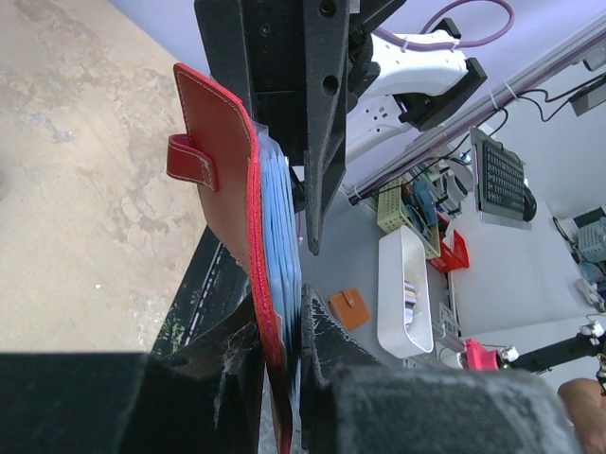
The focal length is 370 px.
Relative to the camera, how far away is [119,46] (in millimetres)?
679

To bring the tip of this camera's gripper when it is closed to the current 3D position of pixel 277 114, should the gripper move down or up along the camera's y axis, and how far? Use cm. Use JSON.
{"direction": "up", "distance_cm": 9.0}

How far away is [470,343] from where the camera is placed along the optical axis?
1.039 metres

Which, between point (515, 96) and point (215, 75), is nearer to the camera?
point (215, 75)

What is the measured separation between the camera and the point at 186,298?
0.549 meters

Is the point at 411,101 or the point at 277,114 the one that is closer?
the point at 277,114

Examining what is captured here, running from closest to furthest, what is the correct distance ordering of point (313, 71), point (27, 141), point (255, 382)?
point (255, 382)
point (313, 71)
point (27, 141)

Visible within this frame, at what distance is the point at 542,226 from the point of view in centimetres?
278.2

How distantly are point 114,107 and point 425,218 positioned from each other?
2.818 feet

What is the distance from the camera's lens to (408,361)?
84.4 centimetres

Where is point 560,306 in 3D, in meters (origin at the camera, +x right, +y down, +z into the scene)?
(1.645, 0.500, 2.374)

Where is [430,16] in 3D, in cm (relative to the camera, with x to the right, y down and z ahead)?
(23.4, -40.8, 69.6)

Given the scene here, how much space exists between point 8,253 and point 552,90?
0.961 metres

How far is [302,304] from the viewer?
0.386ft

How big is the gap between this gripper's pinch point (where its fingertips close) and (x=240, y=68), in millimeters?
108

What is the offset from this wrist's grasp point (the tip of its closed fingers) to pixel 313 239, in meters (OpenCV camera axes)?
(0.011, -0.020, 0.029)

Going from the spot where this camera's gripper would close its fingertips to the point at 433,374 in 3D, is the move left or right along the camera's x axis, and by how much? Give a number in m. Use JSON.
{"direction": "right", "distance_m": 0.019}

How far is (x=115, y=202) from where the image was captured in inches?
21.05

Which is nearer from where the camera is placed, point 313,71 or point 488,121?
point 313,71

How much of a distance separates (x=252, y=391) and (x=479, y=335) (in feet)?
9.901

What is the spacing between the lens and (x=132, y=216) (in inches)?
21.46

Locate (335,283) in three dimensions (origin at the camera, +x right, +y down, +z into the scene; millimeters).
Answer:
(61, 115, 801)

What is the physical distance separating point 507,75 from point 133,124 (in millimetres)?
739

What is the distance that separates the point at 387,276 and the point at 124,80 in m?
0.689

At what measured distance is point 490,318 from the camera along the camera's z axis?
2.726 m

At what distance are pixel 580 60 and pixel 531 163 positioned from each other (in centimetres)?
213.3

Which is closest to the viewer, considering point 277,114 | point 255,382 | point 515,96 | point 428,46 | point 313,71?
point 255,382
